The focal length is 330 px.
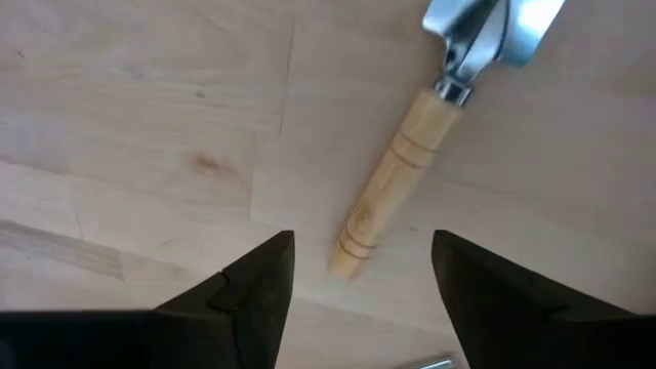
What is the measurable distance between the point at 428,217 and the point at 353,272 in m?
0.052

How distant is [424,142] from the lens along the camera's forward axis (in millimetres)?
129

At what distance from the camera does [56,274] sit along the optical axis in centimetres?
24.2

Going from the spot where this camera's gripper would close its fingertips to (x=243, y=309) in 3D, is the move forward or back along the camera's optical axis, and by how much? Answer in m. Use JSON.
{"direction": "back", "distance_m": 0.047}

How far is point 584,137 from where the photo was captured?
123 mm

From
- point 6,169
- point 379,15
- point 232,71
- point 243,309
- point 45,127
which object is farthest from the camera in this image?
point 6,169

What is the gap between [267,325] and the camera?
7.6cm

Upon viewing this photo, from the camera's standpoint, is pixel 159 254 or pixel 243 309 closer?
pixel 243 309

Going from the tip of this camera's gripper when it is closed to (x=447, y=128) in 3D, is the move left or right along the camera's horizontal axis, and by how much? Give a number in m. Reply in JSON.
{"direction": "right", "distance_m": 0.034}

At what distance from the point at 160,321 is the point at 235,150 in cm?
12.3

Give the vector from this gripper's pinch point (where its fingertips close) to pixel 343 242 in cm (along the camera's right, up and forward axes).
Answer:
(-0.3, -0.9, 5.9)

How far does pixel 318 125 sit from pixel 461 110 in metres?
0.057

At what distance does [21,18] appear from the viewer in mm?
139

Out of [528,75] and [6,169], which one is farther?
[6,169]

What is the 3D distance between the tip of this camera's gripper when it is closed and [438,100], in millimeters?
58

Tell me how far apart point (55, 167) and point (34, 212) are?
0.164 ft

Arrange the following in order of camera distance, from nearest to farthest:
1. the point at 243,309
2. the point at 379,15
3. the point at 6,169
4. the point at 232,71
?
the point at 243,309 < the point at 379,15 < the point at 232,71 < the point at 6,169

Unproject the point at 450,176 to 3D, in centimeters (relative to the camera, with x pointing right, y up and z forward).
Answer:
(5.2, 0.5, 14.3)

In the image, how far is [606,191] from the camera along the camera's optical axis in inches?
5.24

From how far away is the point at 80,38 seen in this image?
0.457ft

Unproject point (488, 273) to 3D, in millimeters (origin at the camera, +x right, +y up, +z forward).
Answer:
(35, -19, 72)

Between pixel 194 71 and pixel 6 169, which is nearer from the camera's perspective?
pixel 194 71

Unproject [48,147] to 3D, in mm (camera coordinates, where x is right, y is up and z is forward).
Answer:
(-151, 22, 176)

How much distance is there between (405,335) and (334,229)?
0.301ft

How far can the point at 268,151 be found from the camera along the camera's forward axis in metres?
0.152

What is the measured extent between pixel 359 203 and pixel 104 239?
17.0 cm

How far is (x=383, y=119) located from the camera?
0.441ft
